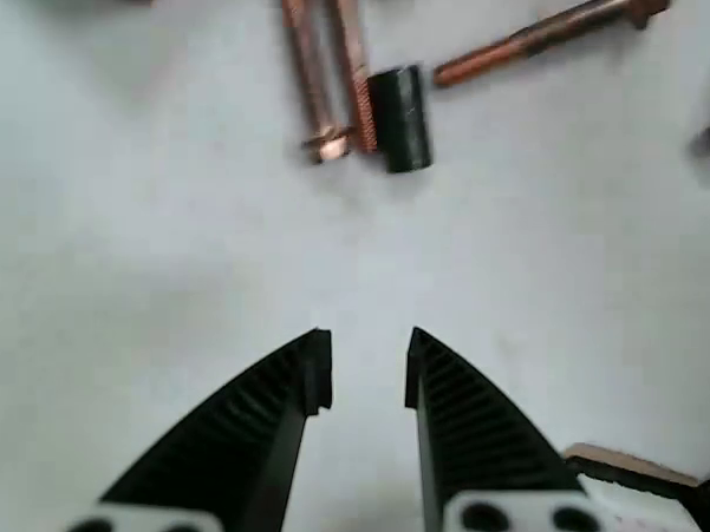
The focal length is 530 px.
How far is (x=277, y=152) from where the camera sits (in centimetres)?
21.0

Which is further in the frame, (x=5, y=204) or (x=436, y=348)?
(x=5, y=204)

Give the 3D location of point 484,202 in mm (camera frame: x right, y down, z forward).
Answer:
(51, -25, 209)

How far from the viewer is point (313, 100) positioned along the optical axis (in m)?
0.200

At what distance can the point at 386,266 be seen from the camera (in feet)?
0.719

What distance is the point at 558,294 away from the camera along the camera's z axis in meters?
0.217

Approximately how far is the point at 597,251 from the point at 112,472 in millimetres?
243

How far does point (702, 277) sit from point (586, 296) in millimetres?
44

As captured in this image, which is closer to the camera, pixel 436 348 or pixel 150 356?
pixel 436 348

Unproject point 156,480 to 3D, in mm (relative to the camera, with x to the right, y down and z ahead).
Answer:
(-32, 34, 85)

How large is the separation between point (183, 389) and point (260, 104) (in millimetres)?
131

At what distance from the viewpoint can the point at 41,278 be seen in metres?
0.234

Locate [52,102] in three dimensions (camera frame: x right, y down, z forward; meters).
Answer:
(-0.120, -0.065, 0.214)

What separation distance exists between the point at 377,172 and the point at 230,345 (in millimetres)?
99

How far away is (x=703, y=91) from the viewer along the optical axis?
0.625 feet

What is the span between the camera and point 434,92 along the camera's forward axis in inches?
7.82

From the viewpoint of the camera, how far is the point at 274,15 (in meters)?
0.196

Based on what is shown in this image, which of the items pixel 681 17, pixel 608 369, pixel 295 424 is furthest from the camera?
pixel 608 369

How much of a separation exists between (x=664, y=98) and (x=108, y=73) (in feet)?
0.681

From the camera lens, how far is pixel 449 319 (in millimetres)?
224

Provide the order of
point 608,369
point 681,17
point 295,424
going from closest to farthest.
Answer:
point 295,424
point 681,17
point 608,369

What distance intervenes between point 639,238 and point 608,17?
83mm

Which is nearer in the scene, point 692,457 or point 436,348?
point 436,348
